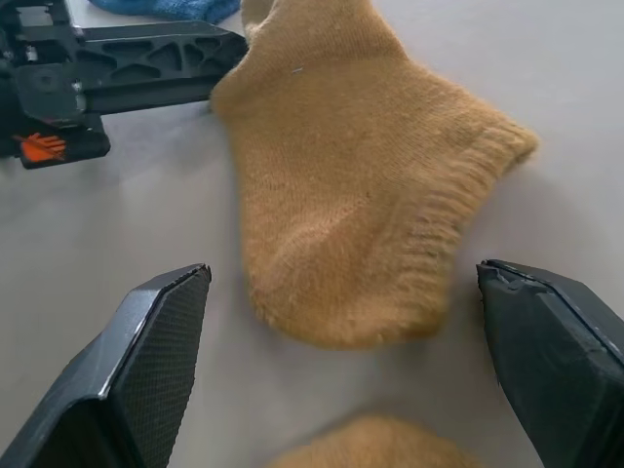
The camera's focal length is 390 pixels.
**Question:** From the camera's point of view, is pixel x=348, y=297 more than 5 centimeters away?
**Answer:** yes

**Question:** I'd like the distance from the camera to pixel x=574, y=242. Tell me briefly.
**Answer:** 10 centimeters, roughly.

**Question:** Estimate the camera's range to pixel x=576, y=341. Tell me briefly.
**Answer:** Depth: 6 centimeters.

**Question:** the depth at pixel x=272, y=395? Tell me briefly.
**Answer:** Approximately 10 centimeters.

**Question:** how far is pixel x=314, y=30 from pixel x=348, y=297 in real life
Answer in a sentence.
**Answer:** They're about 9 centimeters apart.

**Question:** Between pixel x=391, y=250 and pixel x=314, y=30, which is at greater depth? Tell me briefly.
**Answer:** Pixel x=314, y=30.

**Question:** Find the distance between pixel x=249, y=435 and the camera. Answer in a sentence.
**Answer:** That's 10 centimeters.

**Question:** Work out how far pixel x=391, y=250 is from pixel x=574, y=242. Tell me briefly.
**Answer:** Around 5 centimeters.

